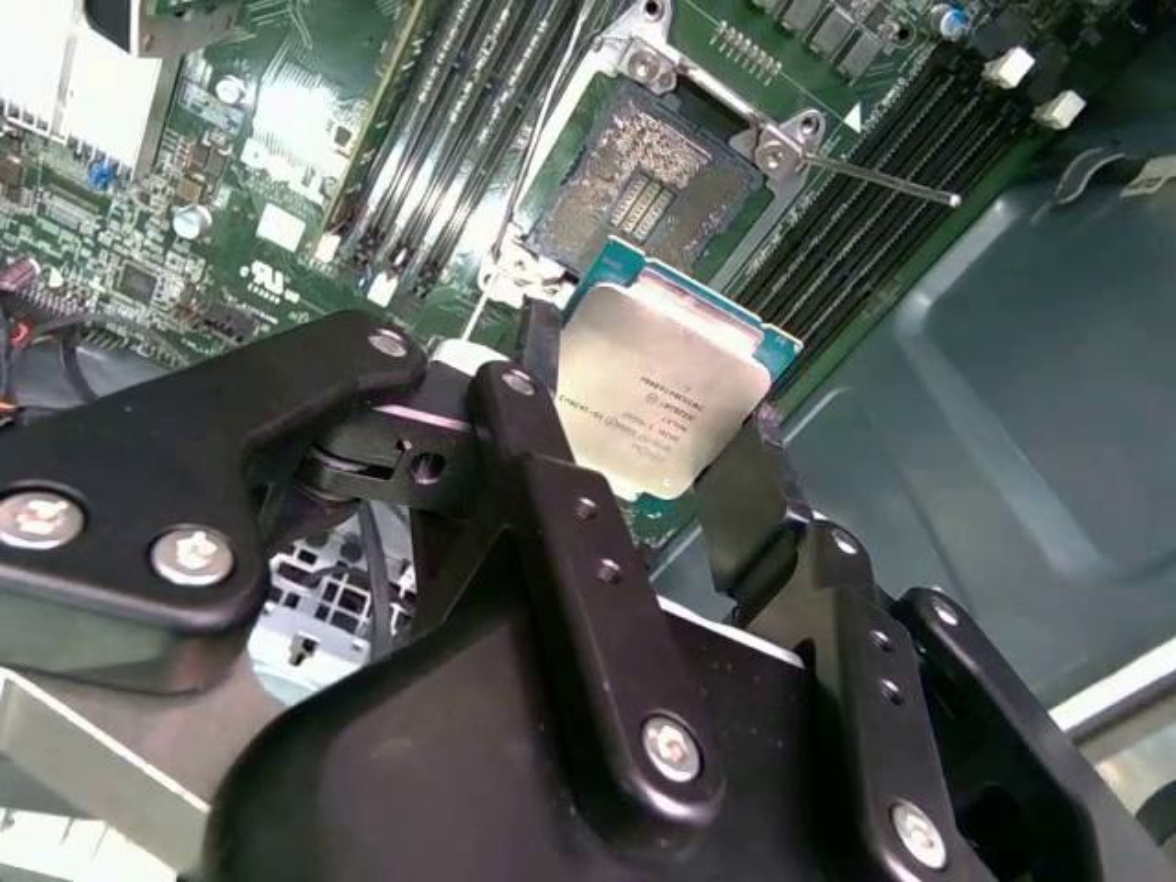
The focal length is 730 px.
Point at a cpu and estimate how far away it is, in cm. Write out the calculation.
Pixel: (675, 390)
Opposite edges: (562, 326), (735, 431)
Size in pixels = √((735 − 562)² + (431 − 326)²) = 202 px
Actual size ≈ 4.2 cm
Depth = focal length × actual size ÷ size in pixels = 730 × 4.2 ÷ 202 = 15.2 cm
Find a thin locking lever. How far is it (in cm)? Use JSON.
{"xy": [882, 179], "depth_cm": 17.5}
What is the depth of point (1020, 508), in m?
0.17
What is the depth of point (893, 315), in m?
0.24
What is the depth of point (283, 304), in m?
0.25
